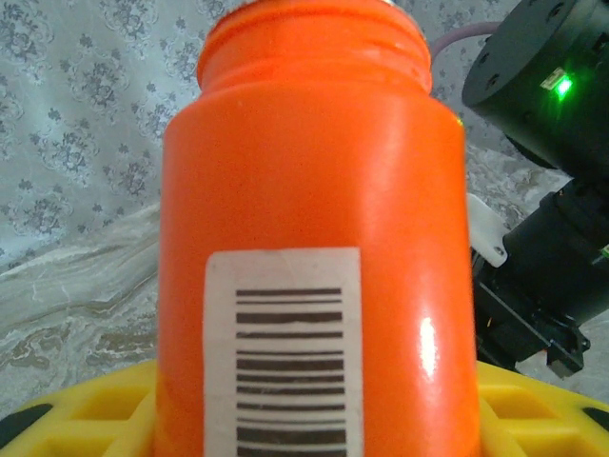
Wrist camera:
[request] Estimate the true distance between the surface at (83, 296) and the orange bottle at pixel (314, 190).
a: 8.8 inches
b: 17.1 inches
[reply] b
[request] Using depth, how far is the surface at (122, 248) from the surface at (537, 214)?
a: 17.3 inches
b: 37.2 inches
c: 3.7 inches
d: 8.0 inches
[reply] a
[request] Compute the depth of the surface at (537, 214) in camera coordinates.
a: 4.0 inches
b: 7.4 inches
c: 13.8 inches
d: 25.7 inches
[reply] b
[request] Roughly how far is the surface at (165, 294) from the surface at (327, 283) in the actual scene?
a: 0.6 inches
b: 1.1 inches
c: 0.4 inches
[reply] b
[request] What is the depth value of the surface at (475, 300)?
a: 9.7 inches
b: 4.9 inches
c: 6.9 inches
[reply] c
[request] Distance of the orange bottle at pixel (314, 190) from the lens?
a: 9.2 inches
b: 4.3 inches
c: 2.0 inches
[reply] c
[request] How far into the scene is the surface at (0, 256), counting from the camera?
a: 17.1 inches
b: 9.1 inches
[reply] a
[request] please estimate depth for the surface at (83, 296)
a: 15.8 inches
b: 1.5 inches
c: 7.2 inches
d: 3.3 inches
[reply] a
